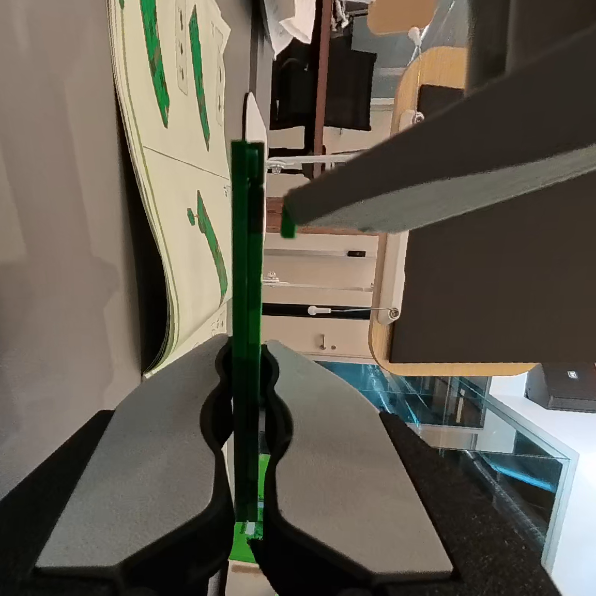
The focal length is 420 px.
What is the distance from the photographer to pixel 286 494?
0.070 meters

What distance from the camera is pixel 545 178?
0.224ft

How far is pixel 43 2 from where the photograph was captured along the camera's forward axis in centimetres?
11.9

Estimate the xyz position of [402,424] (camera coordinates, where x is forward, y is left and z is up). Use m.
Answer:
(0.091, -0.023, -0.029)

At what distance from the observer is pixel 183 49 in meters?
0.237

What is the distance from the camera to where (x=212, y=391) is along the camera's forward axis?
9.6 centimetres

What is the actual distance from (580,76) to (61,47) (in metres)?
0.128

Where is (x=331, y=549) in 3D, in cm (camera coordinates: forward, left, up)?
(6.1, -0.5, -4.0)

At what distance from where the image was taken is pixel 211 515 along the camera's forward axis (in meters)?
0.064

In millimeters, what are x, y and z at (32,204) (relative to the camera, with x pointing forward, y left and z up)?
(109, 71, 24)

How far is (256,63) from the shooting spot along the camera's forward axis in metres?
0.496

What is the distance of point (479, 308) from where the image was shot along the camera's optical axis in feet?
1.696

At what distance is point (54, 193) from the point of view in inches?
4.67
